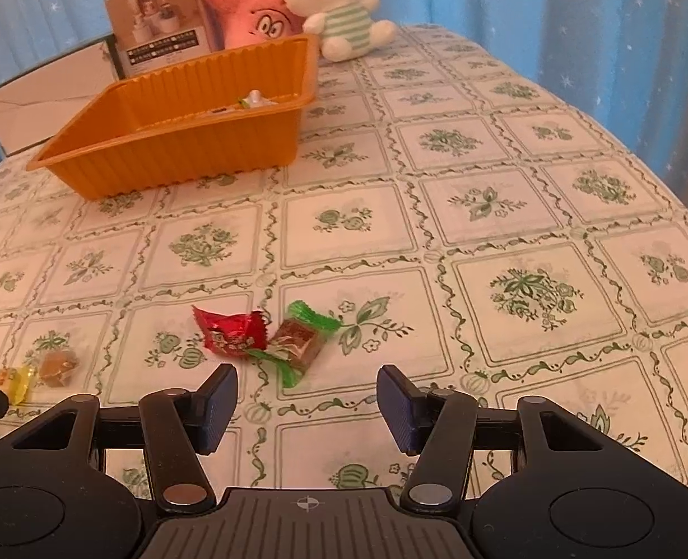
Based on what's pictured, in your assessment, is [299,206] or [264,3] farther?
[264,3]

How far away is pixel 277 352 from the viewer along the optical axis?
0.20 m

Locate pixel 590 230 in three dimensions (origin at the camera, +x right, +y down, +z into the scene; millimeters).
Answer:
(166, -32, 245)

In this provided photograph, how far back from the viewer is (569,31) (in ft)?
2.07

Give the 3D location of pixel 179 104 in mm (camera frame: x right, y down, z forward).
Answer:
(-195, -212, 446)

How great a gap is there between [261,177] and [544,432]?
11.90 inches

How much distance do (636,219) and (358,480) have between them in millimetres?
253

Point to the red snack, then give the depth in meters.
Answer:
(230, 334), 0.199 meters

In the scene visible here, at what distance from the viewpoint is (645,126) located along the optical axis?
30.36 inches

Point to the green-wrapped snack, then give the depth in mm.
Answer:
(300, 343), 200 mm

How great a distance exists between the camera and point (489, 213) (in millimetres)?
269

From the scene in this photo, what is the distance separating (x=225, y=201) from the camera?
31.7 centimetres

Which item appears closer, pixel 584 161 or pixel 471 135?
pixel 584 161

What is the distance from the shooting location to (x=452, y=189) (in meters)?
0.29

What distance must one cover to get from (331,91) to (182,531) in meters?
0.47

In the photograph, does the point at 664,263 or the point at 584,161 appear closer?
the point at 664,263

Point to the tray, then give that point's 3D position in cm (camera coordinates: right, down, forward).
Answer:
(174,149), at (-13.5, -10.5, 30.7)

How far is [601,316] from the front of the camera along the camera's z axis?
7.82 inches

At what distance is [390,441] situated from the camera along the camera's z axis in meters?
0.17

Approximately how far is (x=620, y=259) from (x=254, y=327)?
0.22 metres
